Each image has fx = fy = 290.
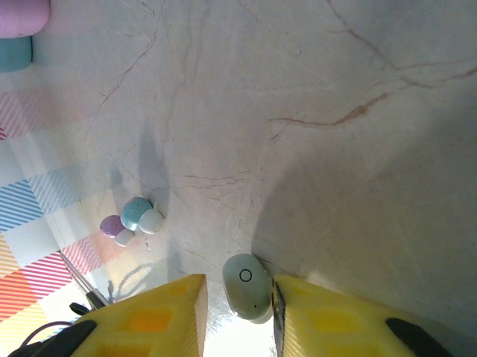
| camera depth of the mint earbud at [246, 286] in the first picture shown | 0.09 m |
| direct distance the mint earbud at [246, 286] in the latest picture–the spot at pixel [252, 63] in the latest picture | 0.07 m |
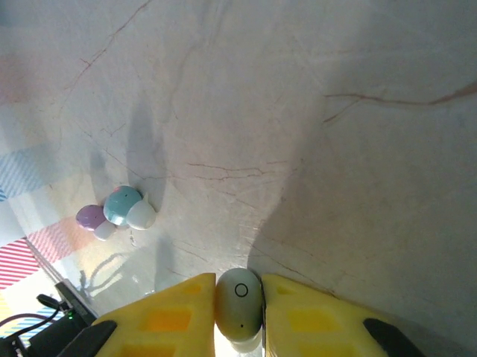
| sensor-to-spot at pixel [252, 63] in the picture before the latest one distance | 0.07 m |
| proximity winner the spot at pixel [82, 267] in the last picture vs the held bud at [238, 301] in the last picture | the held bud at [238, 301] in the last picture |
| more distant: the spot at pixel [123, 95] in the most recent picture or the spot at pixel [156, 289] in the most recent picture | the spot at pixel [156, 289] in the most recent picture |
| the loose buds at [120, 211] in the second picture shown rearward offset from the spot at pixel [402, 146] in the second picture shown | 0.07 m |
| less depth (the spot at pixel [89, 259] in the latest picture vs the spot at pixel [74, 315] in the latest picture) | the spot at pixel [89, 259] in the latest picture |
